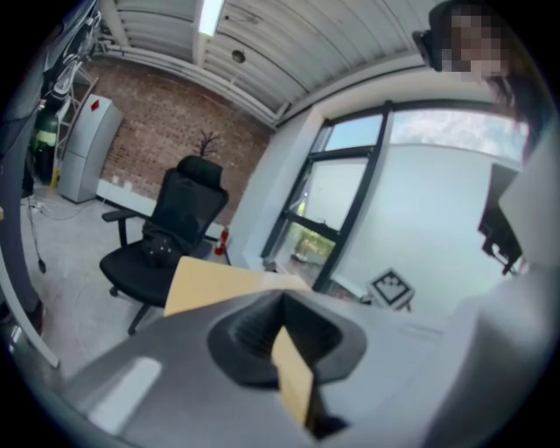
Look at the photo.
the surface at (x=234, y=244) ↔ the surface at (x=279, y=165) distance - 1.33 metres.
the surface at (x=304, y=209) ↔ the surface at (x=383, y=204) distance - 0.91 metres.
the surface at (x=245, y=114) ↔ the surface at (x=330, y=164) distance - 2.01 metres.
the surface at (x=378, y=159) range from camera - 0.88 metres.
the surface at (x=383, y=204) distance from lens - 0.87 metres.
